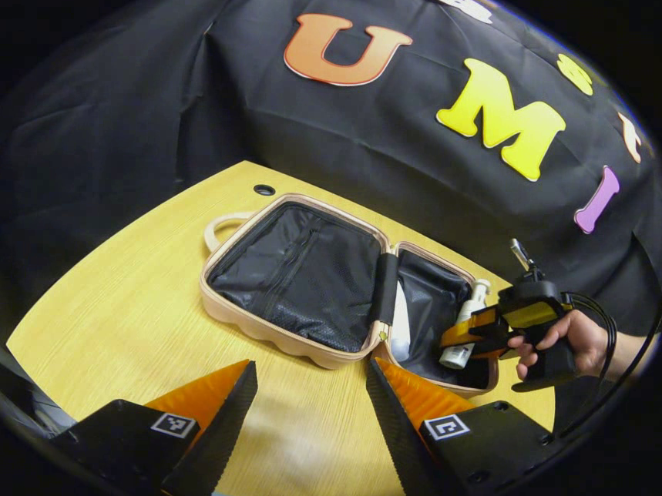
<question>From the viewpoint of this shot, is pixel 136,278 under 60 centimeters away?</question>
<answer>yep</answer>
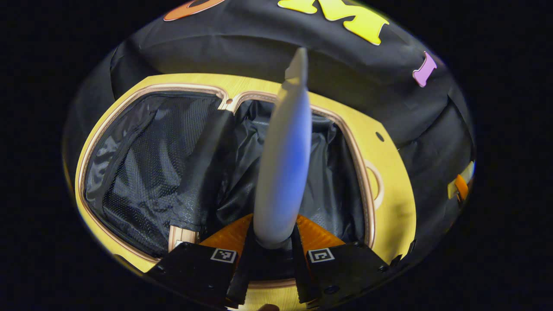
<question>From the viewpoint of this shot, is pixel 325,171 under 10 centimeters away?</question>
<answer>nope</answer>
